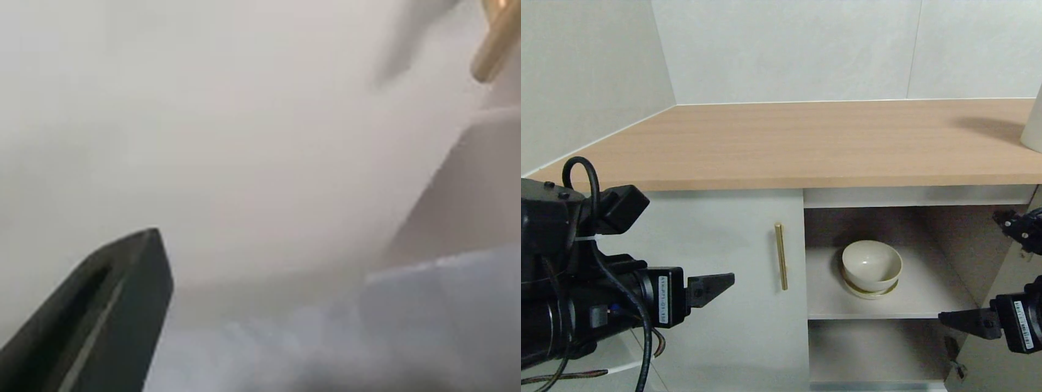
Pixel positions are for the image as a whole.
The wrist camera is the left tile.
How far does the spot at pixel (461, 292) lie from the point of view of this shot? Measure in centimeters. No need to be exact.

Around 81 centimeters

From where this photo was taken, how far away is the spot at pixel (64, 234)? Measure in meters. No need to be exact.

Around 0.44 meters

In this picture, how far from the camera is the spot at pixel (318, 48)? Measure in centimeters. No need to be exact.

Around 32 centimeters

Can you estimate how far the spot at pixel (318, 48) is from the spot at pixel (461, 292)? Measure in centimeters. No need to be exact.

Around 55 centimeters

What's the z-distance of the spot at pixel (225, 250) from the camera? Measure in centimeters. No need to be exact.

Around 55 centimeters

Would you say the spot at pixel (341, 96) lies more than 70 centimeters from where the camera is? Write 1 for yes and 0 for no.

0

